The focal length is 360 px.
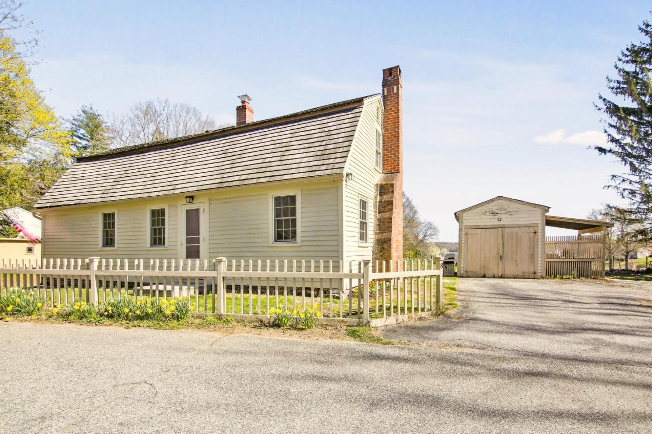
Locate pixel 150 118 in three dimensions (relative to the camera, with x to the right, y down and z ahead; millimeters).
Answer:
(-17756, -9962, 36889)

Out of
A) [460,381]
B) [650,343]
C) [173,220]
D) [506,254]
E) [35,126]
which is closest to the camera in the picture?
[460,381]

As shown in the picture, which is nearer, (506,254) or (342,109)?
(342,109)

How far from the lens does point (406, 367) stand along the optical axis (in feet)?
15.6

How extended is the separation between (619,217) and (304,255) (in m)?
23.2

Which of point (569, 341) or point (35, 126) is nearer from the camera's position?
point (569, 341)

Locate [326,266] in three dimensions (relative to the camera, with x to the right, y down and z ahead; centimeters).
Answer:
(2, 146, 1073)

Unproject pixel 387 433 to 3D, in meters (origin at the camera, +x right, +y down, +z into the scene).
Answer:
(0.53, 1.89, 3.14)

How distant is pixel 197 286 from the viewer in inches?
283

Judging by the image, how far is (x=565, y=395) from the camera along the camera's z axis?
3926mm

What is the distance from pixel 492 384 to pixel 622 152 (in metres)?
25.8

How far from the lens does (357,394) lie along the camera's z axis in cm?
393

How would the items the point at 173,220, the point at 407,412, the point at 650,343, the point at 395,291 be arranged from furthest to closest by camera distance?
the point at 173,220
the point at 395,291
the point at 650,343
the point at 407,412

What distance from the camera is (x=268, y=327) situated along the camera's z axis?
680 centimetres

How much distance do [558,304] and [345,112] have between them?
843 centimetres

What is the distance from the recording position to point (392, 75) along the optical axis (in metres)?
14.1

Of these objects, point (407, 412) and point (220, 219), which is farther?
point (220, 219)

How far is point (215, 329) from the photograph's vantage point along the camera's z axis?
671cm

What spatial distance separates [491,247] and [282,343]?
16.4 meters

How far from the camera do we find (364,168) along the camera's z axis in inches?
496

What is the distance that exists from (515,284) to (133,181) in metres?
16.2

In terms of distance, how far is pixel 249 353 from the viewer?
17.6 ft

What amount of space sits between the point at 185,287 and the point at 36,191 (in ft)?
90.7
